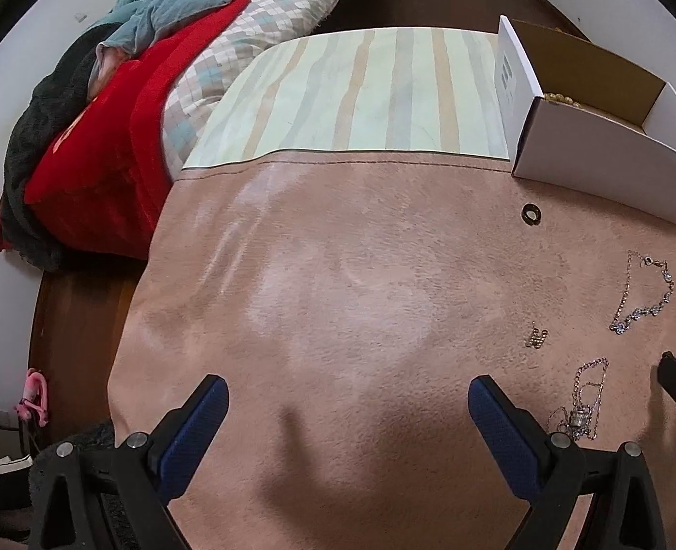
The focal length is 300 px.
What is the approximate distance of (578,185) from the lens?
144 mm

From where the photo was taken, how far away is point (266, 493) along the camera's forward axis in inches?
5.37

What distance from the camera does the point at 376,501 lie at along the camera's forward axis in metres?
0.123

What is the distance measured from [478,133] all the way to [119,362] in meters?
0.322

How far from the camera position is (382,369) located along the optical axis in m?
0.147

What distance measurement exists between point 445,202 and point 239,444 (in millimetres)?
192

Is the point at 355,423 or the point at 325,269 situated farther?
the point at 325,269

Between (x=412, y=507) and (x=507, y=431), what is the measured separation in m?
0.087

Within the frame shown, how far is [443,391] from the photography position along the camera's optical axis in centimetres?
13.6

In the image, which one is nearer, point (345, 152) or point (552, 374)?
point (552, 374)

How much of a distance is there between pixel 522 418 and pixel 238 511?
0.558 ft

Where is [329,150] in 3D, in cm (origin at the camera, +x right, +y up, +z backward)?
(-0.6, 9.1, -20.4)

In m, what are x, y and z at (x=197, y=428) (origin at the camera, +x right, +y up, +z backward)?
(-0.047, -0.050, -0.081)

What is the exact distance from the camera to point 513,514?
100mm

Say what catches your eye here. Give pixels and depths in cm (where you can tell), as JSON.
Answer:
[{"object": "striped cloth", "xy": [369, 88], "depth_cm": 22.0}, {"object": "box", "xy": [602, 156]}, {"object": "chain", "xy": [582, 403]}]

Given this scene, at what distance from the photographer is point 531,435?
0.213ft

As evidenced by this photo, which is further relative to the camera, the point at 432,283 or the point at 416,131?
the point at 416,131

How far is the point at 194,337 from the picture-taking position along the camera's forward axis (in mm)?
179
